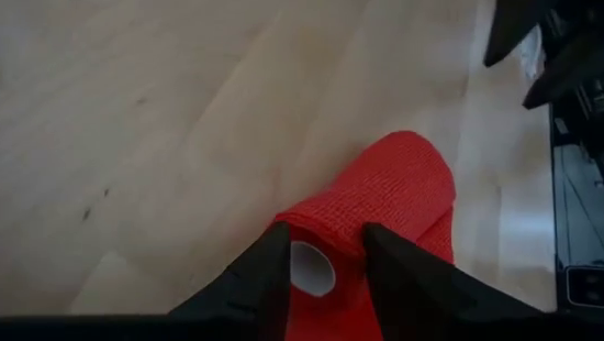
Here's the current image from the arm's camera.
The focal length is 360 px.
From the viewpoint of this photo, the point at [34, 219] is 8.6 cm away.
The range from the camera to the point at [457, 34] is 32.3 cm.
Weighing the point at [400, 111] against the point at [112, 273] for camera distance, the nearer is the point at [112, 273].
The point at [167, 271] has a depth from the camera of 10.7 cm.
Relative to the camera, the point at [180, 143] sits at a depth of 11.7 cm.
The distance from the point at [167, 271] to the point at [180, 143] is 4.1 cm.
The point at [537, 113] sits 49.0 cm from the camera.
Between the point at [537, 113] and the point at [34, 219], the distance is 56.9 cm.
